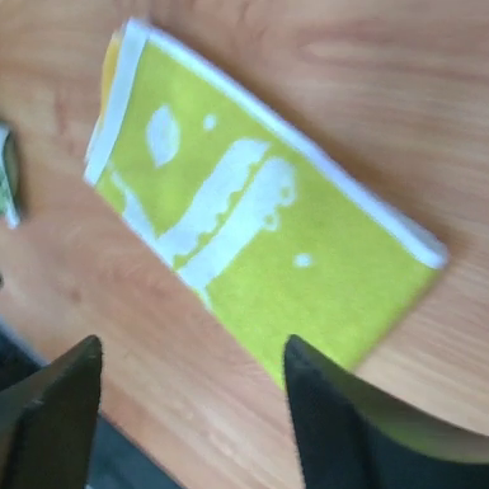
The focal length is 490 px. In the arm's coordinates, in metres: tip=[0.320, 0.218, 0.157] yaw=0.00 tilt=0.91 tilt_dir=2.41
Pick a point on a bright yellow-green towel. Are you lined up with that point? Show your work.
Bright yellow-green towel: at (281, 241)
Going straight down, the gripper lands at: (377, 265)
Offset right in the image ≈ -0.058 m
Offset up in the image ≈ 0.003 m
Image right, in the arm's axes = (cos(yaw), sin(yaw)) = (cos(0.00), sin(0.00)) = (1.000, 0.000)
Image up, in the arm's axes = (-sin(yaw), cos(yaw)) = (0.000, 1.000)
Move = offset right · image right + offset up · image up = -0.058 · (1.000, 0.000) + 0.003 · (0.000, 1.000) = (-0.058, 0.003) m
Target = tip + move = (0.320, 0.218) + (-0.058, 0.003) = (0.262, 0.221) m
Distance to move = √((-0.058)² + 0.003²) = 0.058 m
Lined up (within 0.02 m)? 0.058 ≥ 0.02, so no
